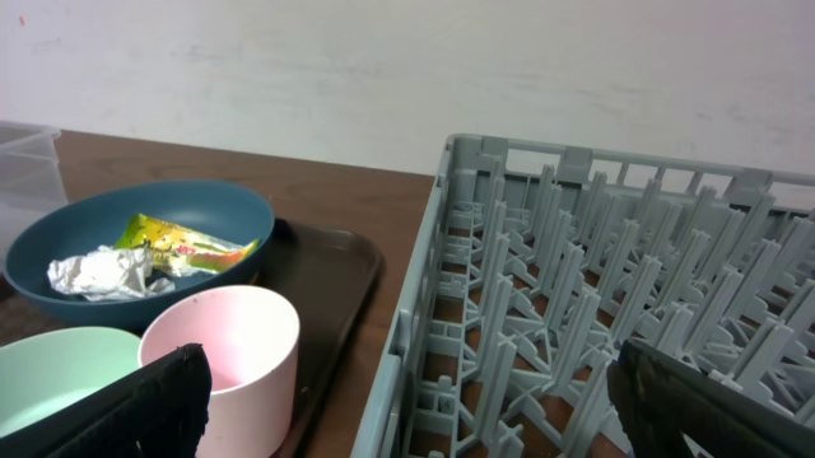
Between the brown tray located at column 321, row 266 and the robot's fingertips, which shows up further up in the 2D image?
the brown tray located at column 321, row 266
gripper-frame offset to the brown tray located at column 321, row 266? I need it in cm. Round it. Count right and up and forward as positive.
-8, -14, 29
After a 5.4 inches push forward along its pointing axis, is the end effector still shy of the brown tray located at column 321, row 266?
yep
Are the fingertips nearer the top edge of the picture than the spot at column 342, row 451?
yep
